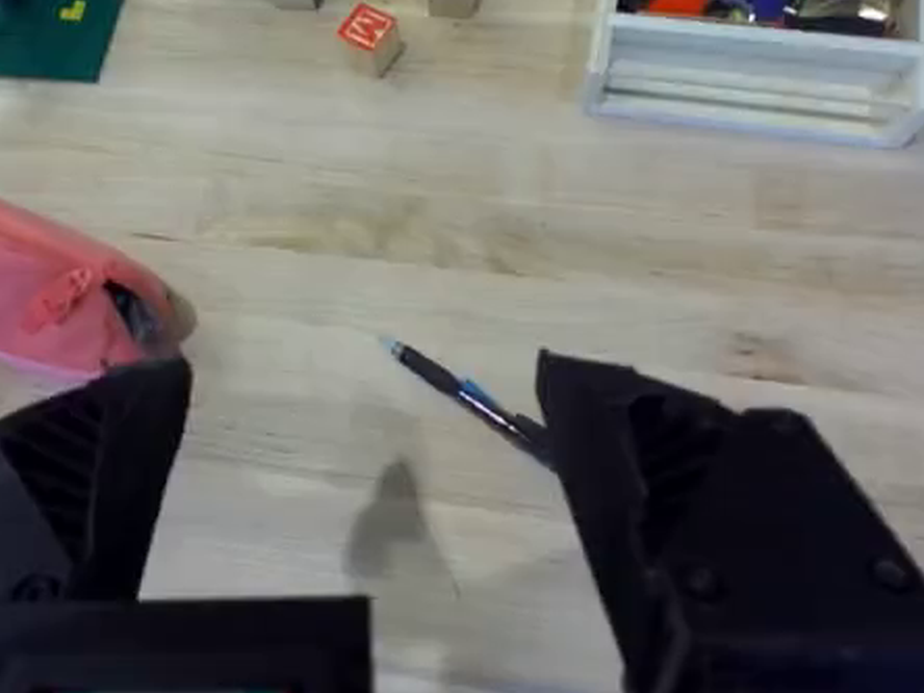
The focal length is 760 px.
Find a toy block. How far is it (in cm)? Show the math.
Pixel: (371, 32)
Edges: (348, 19), (395, 60)
Apparent size = √((395 - 348)² + (60 - 19)²) = 62 px
Actual size ≈ 4.0 cm
Depth = focal length × actual size / apparent size = 760 × 4.0 / 62 = 49.0 cm
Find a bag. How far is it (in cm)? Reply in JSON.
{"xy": [38, 294], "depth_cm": 40.4}
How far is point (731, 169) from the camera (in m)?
0.454
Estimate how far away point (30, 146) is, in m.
0.527
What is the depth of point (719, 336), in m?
0.423
